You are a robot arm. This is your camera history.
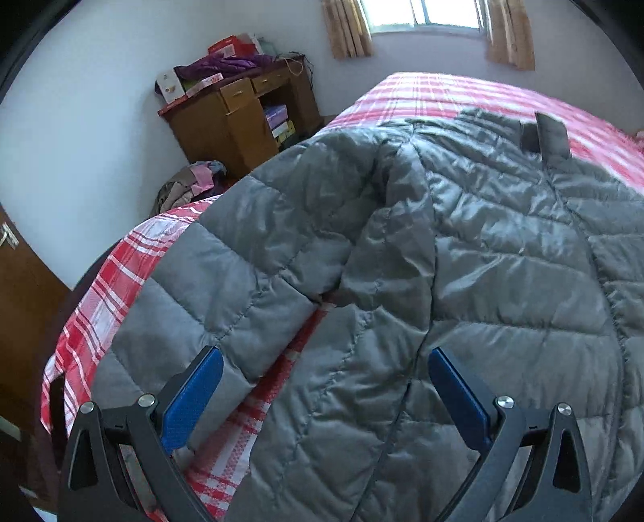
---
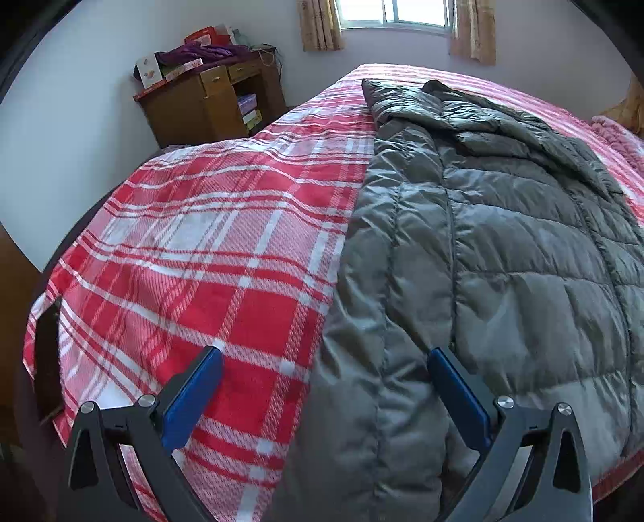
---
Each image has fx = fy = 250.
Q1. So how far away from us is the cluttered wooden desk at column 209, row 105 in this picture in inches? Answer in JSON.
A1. {"answer_in": 40.5}

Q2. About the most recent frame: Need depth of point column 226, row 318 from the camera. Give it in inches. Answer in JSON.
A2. {"answer_in": 5.1}

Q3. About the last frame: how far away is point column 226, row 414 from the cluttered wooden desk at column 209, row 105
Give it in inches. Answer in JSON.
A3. {"answer_in": 59.4}

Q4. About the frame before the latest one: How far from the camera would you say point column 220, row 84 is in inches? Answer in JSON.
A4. {"answer_in": 36.2}

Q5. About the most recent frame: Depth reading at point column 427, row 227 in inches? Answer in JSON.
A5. {"answer_in": 5.6}

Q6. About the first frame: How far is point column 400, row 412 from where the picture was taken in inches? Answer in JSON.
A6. {"answer_in": 4.1}

